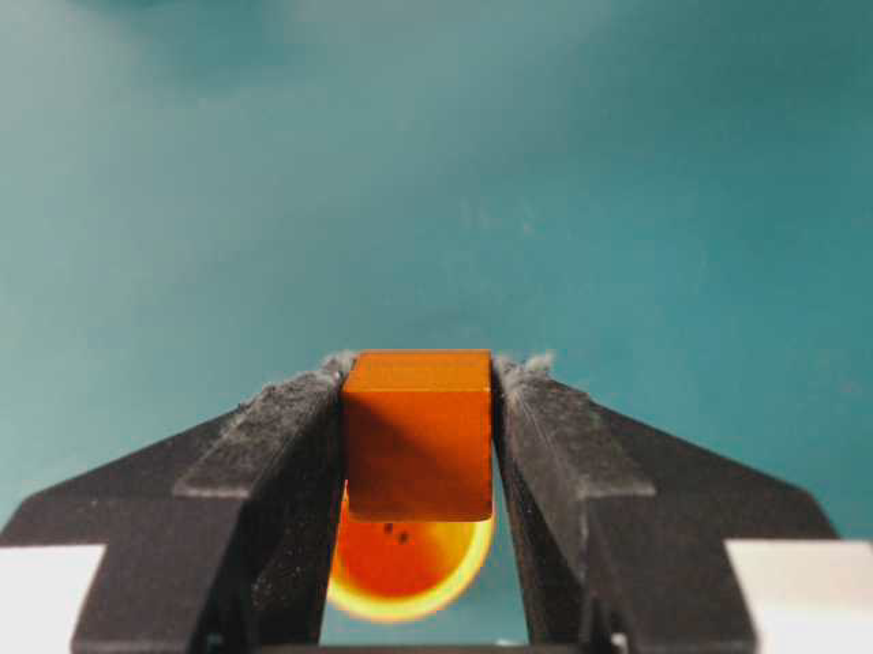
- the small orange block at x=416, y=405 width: 2 cm.
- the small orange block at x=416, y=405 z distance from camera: 12 cm.
